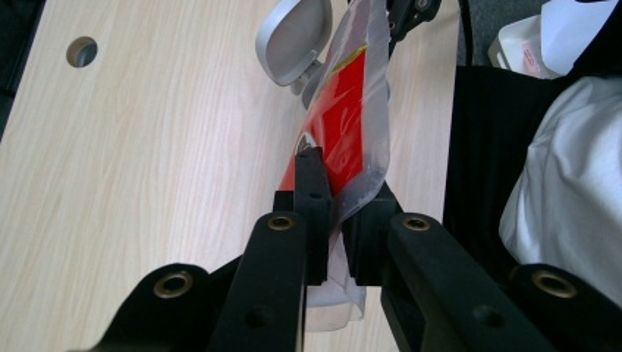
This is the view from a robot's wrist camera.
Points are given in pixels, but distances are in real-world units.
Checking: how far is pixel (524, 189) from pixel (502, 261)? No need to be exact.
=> 97 millimeters
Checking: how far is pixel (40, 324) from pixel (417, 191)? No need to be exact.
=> 483 millimeters
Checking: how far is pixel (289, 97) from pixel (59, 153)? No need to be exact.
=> 322 millimeters
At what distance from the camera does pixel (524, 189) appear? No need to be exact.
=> 391 millimeters
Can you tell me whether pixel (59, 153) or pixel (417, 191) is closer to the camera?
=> pixel (417, 191)
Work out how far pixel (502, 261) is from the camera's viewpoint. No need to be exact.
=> 409 millimeters
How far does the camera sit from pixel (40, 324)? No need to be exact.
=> 387 millimeters
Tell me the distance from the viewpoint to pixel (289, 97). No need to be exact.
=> 406 millimeters
